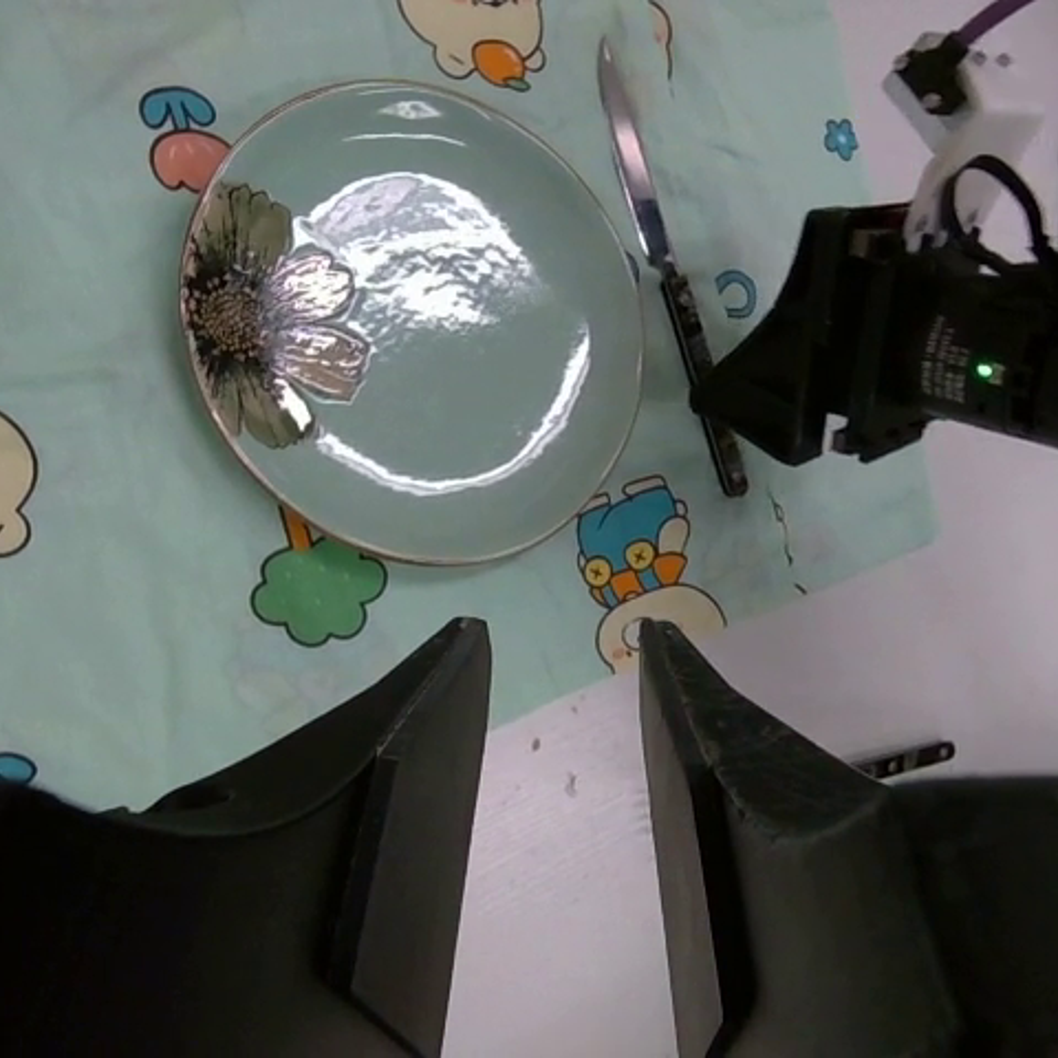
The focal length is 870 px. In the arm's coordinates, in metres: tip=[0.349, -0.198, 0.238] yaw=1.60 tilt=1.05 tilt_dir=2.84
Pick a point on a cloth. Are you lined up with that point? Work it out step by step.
Cloth: pixel (113, 618)
Where the gripper would land if lowered straight down: (309, 619)
Error right in the image ≈ -0.070 m
Error up in the image ≈ 0.001 m
Image right, in the arm's axes = (cos(yaw), sin(yaw)) = (cos(1.60), sin(1.60)) = (-0.029, 1.000)
Image up, in the arm's axes = (-sin(yaw), cos(yaw)) = (-1.000, -0.029)
Move = error right × image right + error up × image up = -0.070 × (-0.029, 1.000) + 0.001 × (-1.000, -0.029) = (0.001, -0.070) m
Goal = tip + move = (0.349, -0.198) + (0.001, -0.070) = (0.350, -0.268) m
Distance to move = √(0.001² + (-0.070)²) = 0.070 m
Lined up (within 0.02 m)? 0.070 ≥ 0.02, so no
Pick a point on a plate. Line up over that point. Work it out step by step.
Plate: pixel (413, 303)
Where the gripper would land if lowered straight down: (309, 619)
Error right in the image ≈ 0.039 m
Error up in the image ≈ 0.134 m
Image right, in the arm's axes = (cos(yaw), sin(yaw)) = (cos(1.60), sin(1.60)) = (-0.029, 1.000)
Image up, in the arm's axes = (-sin(yaw), cos(yaw)) = (-1.000, -0.029)
Move = error right × image right + error up × image up = 0.039 × (-0.029, 1.000) + 0.134 × (-1.000, -0.029) = (-0.135, 0.035) m
Goal = tip + move = (0.349, -0.198) + (-0.135, 0.035) = (0.214, -0.163) m
Distance to move = √((-0.135)² + 0.035²) = 0.139 m
Lined up before moving (within 0.02 m)? 0.139 ≥ 0.02, so no
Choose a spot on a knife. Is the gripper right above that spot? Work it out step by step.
Knife: pixel (627, 153)
Where the gripper would land if lowered straight down: (309, 619)
Error right in the image ≈ 0.146 m
Error up in the image ≈ 0.227 m
Image right, in the arm's axes = (cos(yaw), sin(yaw)) = (cos(1.60), sin(1.60)) = (-0.029, 1.000)
Image up, in the arm's axes = (-sin(yaw), cos(yaw)) = (-1.000, -0.029)
Move = error right × image right + error up × image up = 0.146 × (-0.029, 1.000) + 0.227 × (-1.000, -0.029) = (-0.231, 0.139) m
Goal = tip + move = (0.349, -0.198) + (-0.231, 0.139) = (0.118, -0.059) m
Distance to move = √((-0.231)² + 0.139²) = 0.270 m
Lined up (within 0.02 m)? 0.270 ≥ 0.02, so no
